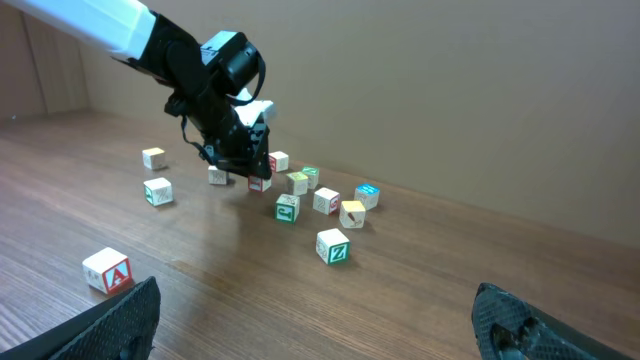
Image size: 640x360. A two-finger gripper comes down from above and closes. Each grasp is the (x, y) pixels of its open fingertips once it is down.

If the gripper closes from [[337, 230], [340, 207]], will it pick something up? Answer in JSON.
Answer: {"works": false, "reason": "blocked"}

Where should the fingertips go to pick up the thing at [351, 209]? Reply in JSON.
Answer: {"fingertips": [[324, 219], [378, 222]]}

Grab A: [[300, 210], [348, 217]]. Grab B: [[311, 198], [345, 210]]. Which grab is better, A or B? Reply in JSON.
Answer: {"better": "B", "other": "slips"}

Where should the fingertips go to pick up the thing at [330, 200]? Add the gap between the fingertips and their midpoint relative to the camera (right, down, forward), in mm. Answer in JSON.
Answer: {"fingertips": [[302, 204], [348, 210]], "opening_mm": 73, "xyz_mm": [14, 45, 515]}

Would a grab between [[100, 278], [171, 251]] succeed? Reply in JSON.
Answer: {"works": false, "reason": "finger_hits_object"}

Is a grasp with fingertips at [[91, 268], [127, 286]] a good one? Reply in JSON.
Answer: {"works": true}

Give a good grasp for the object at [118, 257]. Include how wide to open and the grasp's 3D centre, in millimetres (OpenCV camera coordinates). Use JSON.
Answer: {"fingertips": [[62, 287], [152, 267]], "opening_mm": 80, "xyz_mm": [-217, 102, 336]}

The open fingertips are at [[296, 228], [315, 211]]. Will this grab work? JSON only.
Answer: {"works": false, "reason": "misses"}

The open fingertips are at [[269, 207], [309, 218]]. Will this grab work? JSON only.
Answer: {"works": true}

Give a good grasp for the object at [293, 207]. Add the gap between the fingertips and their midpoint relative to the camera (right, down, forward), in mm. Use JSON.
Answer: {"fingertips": [[264, 207], [312, 219]], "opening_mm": 77, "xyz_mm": [-44, 52, 488]}

